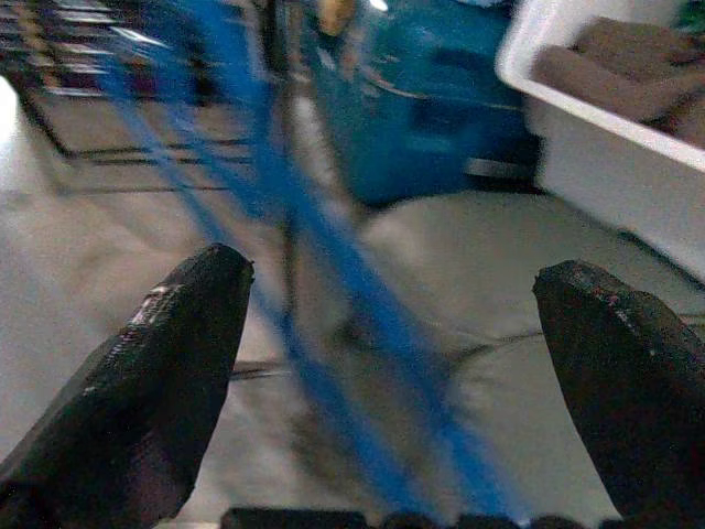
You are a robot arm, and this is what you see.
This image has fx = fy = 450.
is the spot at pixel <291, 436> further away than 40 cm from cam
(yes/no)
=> Yes
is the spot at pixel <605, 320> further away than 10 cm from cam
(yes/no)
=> No
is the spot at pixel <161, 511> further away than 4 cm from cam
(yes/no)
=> Yes
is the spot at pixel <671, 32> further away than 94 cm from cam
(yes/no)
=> No
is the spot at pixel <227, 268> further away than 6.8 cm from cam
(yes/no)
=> Yes
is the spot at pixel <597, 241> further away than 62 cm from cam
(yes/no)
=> No
